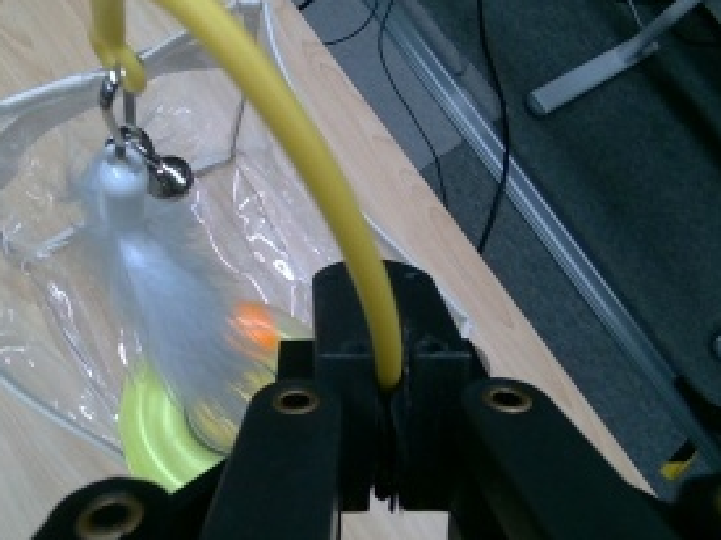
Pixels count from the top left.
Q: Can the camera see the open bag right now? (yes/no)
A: Yes.
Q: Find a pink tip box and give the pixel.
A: I can't find the pink tip box in this picture.
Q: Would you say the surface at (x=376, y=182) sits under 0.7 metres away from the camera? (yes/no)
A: Yes.
